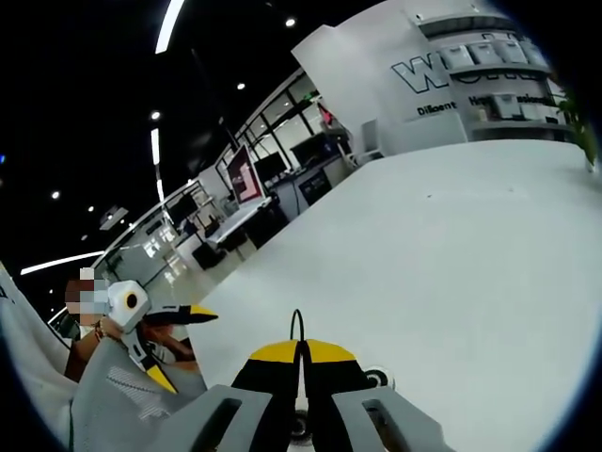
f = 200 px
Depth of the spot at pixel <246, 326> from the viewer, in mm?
It's 335 mm away.
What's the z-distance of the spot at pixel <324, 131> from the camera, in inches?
Around 90.2 in.
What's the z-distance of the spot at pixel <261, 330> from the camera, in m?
Close to 0.309 m.
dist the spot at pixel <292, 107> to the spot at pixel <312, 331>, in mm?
I get 4144 mm.
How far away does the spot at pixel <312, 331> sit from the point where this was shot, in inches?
It's 10.2 in away.
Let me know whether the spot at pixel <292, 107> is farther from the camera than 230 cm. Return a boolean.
true
